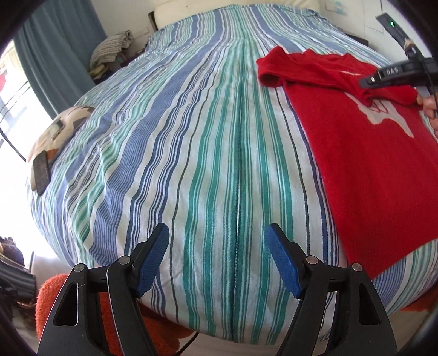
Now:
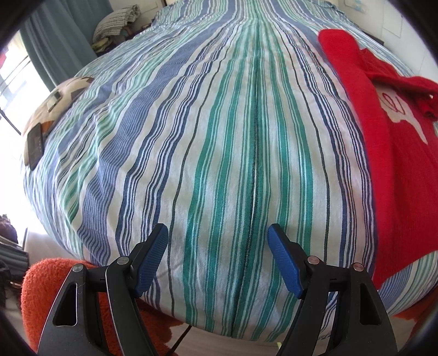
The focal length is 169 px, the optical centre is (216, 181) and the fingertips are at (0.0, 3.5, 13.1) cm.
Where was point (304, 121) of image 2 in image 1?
[283, 140]
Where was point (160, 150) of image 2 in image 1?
[158, 178]
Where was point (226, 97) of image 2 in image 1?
[214, 125]
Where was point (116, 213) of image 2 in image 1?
[124, 232]
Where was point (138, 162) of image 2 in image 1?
[141, 189]
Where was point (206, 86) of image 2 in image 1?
[196, 116]
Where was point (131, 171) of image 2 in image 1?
[135, 197]
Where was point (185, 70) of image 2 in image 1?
[177, 100]
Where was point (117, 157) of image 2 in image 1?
[122, 184]
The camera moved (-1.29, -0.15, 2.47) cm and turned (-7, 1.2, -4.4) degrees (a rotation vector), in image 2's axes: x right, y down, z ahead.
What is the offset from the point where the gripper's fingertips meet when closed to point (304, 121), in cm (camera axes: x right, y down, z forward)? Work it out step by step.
Match in image 1: (283, 140)
Lens distortion: too large to triangulate
Depth by eye ≈ 14.6 cm
Right of the camera ≈ 9.0 cm
Down from the camera ≈ -6.1 cm
Offset = (right, down, depth) - fingertips = (9.0, -6.1, 14.6) - (0.0, 3.5, 13.1) = (9.0, -9.6, 1.5) cm
Between the fingers? no
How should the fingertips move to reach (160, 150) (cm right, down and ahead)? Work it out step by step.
Match in image 1: (158, 178)
Lens distortion: small
Without the rotation = (158, 178) rotated by (7, -1.2, 4.4) degrees = (155, 152)
Parallax in x = 155 - 160 = -5 px, too small to triangulate
Depth by eye ≈ 15.8 cm
Right of the camera ≈ -5.5 cm
Down from the camera ≈ -3.1 cm
Offset = (right, down, depth) - fingertips = (-5.5, -3.1, 15.8) - (0.0, 3.5, 13.1) = (-5.5, -6.6, 2.7) cm
Between the fingers? no
